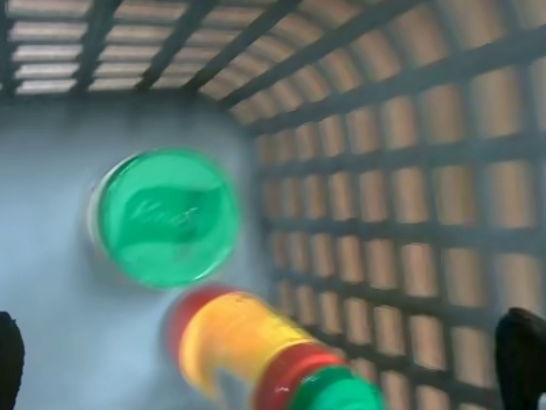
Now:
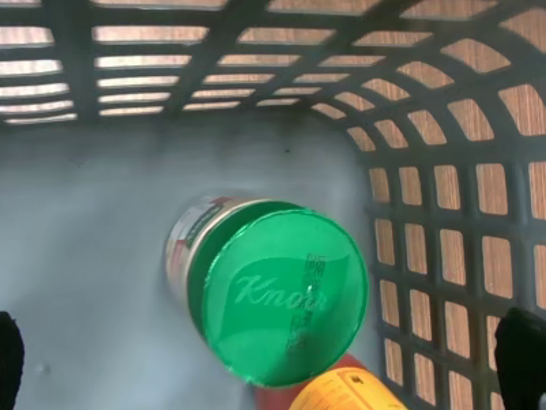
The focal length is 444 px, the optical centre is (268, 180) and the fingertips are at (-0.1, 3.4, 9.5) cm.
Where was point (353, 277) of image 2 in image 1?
[224, 204]
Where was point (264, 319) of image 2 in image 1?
[154, 234]
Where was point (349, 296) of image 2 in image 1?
[222, 219]
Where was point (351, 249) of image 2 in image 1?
[221, 183]
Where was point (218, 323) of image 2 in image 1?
[116, 235]
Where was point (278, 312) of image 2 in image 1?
[165, 229]
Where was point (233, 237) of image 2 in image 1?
[125, 170]
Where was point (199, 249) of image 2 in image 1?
[101, 186]
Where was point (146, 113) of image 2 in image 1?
[59, 90]
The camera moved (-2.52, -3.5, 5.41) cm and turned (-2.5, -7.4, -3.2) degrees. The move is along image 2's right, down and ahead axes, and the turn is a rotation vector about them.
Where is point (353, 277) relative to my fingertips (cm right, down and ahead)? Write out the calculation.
In image 1: (224, 204)
Lens distortion: small
With the camera's turn undone = (224, 204) rotated by (2.5, 7.4, 3.2) degrees = (281, 184)
Disparity in y = 184 − 277 = -93 px
Pixels from centre = 184 − 180 = 4 px
Depth = (focal length × move down − pixels from centre × move ahead) ÷ disparity = (444 × (-3.5) − 4 × 5.41) ÷ (-93) = (-1554 − 21.64) ÷ (-93) = -1575.64 ÷ (-93) = 16.9 cm
Right of the camera = (x − centre x) × depth ÷ focal length = (353 − 268) × 16.9 ÷ 444 = 3.2 cm
Down from the camera = (y − centre y) × depth ÷ focal length = (277 − 180) × 16.9 ÷ 444 = 3.7 cm
From the fingertips = (right, down, depth) − fingertips = (3.2, 3.7, 16.9) − (-0.1, 3.4, 9.5) = (3.3, 0.3, 7.4) cm
Between the fingers? no
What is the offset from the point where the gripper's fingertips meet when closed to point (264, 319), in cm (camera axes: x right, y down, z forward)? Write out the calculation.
In image 1: (154, 234)
Lens distortion: small
With the camera's turn undone = (154, 234) rotated by (2.5, 7.4, 3.2) degrees = (212, 209)
Disparity in y = 209 − 319 = -110 px
Pixels from centre = 209 − 180 = 29 px
Depth = (focal length × move down − pixels from centre × move ahead) ÷ disparity = (444 × (-3.5) − 29 × 5.41) ÷ (-110) = (-1554 − 156.89) ÷ (-110) = -1710.89 ÷ (-110) = 15.6 cm
Right of the camera = (x − centre x) × depth ÷ focal length = (264 − 268) × 15.6 ÷ 444 = -0.1 cm
Down from the camera = (y − centre y) × depth ÷ focal length = (319 − 180) × 15.6 ÷ 444 = 4.9 cm
From the fingertips = (right, down, depth) − fingertips = (-0.1, 4.9, 15.6) − (-0.1, 3.4, 9.5) = (0.0, 1.5, 6.1) cm
Between the fingers? no
